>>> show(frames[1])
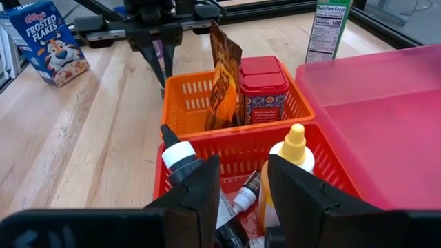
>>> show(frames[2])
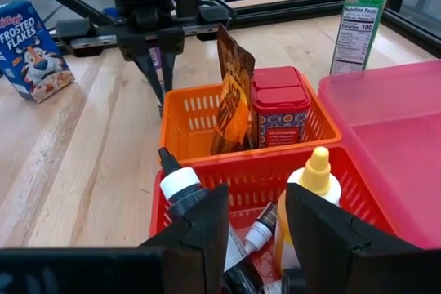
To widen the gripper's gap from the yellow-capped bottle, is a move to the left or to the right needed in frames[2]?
left
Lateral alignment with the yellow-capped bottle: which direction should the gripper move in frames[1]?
right
